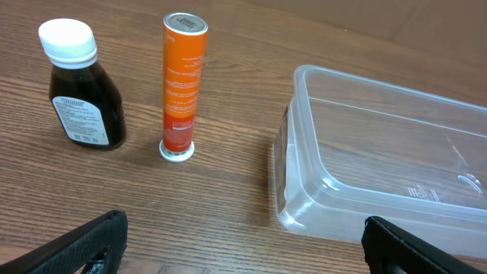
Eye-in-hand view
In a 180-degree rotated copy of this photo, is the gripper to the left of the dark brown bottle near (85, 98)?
yes
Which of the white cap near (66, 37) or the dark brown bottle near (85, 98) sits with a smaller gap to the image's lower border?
the dark brown bottle
